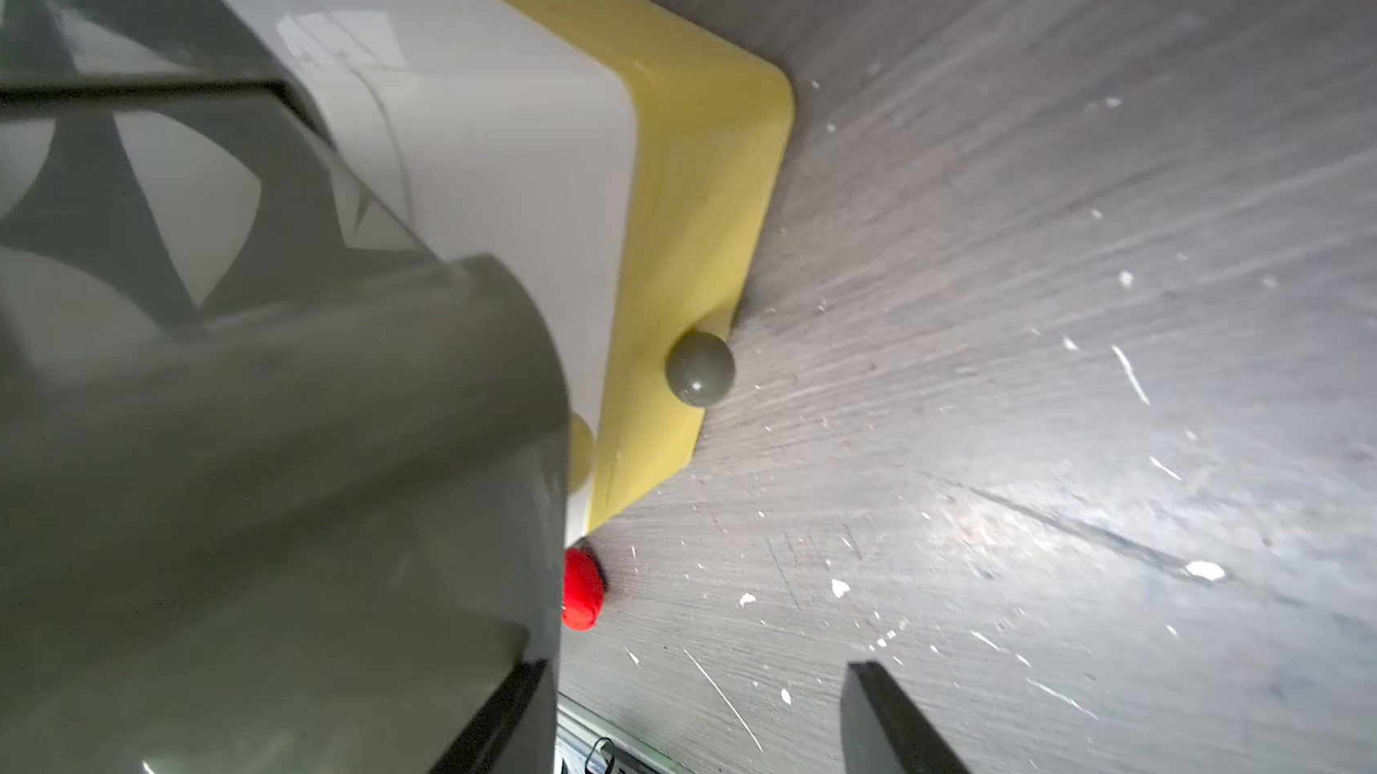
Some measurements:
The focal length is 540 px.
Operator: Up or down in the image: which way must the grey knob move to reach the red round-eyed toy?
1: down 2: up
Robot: 1
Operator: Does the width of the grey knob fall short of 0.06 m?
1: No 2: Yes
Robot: 2
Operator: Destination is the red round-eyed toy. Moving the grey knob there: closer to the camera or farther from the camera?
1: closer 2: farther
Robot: 2
